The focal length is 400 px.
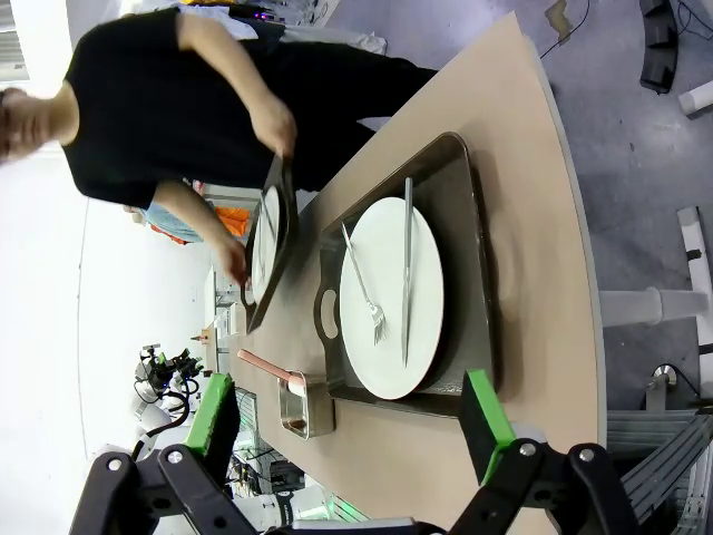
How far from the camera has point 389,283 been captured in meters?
0.526

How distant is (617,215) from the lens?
3.314ft

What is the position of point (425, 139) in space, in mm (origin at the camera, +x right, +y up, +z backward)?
(86, 172, -488)

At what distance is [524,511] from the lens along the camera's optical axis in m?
0.309

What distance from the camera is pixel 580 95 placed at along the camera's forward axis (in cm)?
109.9

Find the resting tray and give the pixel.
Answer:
(474, 223)

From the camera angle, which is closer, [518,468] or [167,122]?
[518,468]

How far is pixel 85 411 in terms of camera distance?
3758mm

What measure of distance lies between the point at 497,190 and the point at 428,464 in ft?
1.067

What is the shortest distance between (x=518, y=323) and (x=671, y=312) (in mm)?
669

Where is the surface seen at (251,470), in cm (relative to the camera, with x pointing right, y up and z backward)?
(-63.5, -116.7, -215.7)

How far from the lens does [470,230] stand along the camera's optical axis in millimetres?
405

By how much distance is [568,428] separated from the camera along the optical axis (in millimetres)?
283

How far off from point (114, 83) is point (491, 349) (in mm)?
893

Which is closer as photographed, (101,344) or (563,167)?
(563,167)

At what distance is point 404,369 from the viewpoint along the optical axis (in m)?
0.480

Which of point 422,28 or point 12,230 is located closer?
point 422,28

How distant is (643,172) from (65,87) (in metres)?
1.531
